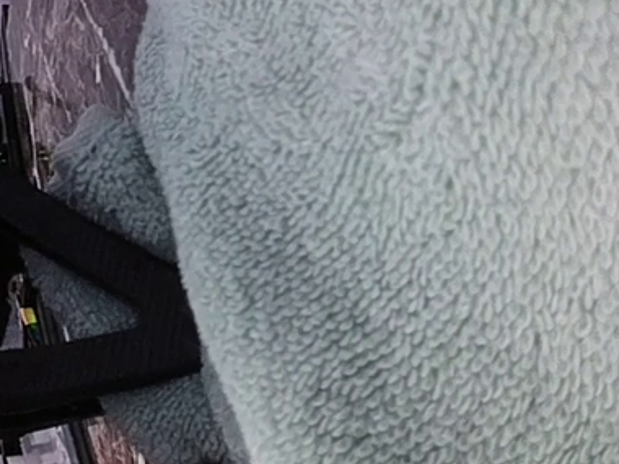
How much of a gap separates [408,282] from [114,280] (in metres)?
0.063

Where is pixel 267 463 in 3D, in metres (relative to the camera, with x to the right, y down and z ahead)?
(-0.005, 0.031, 0.070)

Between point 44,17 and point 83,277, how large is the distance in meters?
0.243

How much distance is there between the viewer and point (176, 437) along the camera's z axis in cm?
9.6

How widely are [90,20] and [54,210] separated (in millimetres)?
132

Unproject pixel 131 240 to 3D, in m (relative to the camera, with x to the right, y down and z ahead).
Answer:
(-0.035, 0.002, 0.105)

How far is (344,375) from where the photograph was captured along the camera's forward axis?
0.207ft

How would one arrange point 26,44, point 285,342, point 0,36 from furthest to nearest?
1. point 0,36
2. point 26,44
3. point 285,342

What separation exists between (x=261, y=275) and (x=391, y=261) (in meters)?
0.022

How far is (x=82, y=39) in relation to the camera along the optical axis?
210mm

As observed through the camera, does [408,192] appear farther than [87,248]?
No

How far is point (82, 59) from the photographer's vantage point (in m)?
0.209

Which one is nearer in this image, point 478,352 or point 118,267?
point 478,352

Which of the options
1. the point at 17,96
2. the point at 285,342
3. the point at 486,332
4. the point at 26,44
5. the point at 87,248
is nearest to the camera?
the point at 486,332

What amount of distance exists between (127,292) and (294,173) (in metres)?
0.047

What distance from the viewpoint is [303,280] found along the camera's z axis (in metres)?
0.069

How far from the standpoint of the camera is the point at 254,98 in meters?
0.075

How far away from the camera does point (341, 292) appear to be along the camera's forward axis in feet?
0.213

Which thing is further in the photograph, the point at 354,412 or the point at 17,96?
the point at 17,96

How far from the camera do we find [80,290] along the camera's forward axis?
0.105m

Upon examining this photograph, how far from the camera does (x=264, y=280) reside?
0.075 m

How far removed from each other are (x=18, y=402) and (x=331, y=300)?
6.1cm

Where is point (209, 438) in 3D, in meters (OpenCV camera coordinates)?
(-0.017, 0.037, 0.094)
